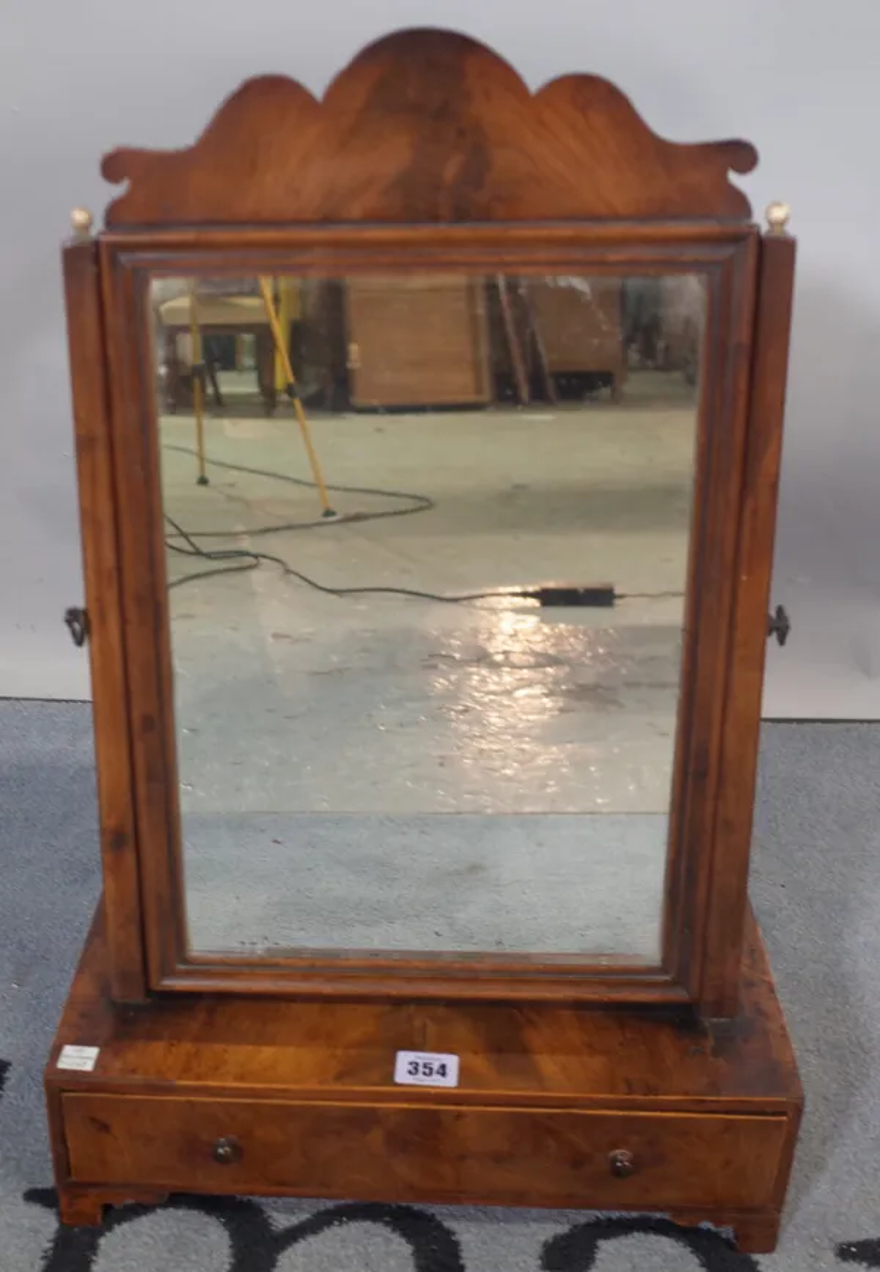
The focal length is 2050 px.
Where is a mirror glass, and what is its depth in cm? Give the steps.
Location: (427, 608)
Edges: (427, 948), (433, 273)
Apparent span = sqrt((433 - 427)^2 + (948 - 273)^2) = 675 px
Actual span ≈ 38.1 cm
Distance from the camera = focal length * actual span / apparent span = 2050 * 38.1 / 675 = 115.7 cm
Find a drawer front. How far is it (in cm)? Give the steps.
Location: (427, 1152)
Edges: (69, 1140), (779, 1164)
Apparent span = sqrt((779 - 69)^2 + (1164 - 1140)^2) = 710 px
Actual span ≈ 40.0 cm
Distance from the camera = focal length * actual span / apparent span = 2050 * 40.0 / 710 = 115.5 cm
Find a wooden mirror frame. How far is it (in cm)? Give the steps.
Location: (475, 214)
Edges: (424, 31), (439, 992)
Apparent span = sqrt((439 - 424)^2 + (992 - 31)^2) = 961 px
Actual span ≈ 48.8 cm
Distance from the camera = focal length * actual span / apparent span = 2050 * 48.8 / 961 = 104.1 cm
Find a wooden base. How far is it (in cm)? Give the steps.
Location: (427, 1140)
Edges: (46, 1087), (797, 1117)
Apparent span = sqrt((797 - 46)^2 + (1117 - 1087)^2) = 752 px
Actual span ≈ 42.4 cm
Distance from the camera = focal length * actual span / apparent span = 2050 * 42.4 / 752 = 115.6 cm
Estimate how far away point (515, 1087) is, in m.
1.138
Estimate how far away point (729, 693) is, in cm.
110.7
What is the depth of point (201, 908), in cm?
119.5
